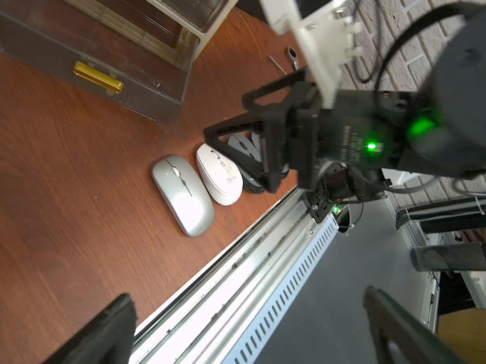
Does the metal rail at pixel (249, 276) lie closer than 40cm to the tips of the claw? yep
